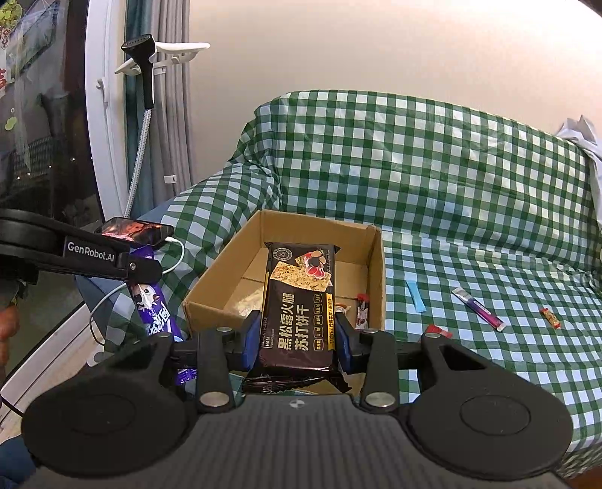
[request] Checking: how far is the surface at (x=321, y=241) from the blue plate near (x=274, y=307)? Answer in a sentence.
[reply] I can't find the blue plate in this picture.
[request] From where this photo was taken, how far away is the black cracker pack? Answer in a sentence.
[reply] I'd say 0.144 m.
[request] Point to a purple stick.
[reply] (x=478, y=309)
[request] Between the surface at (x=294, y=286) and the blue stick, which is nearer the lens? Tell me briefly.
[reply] The surface at (x=294, y=286), it seems.
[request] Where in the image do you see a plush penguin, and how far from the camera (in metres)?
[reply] No plush penguin in view, so I can't say.
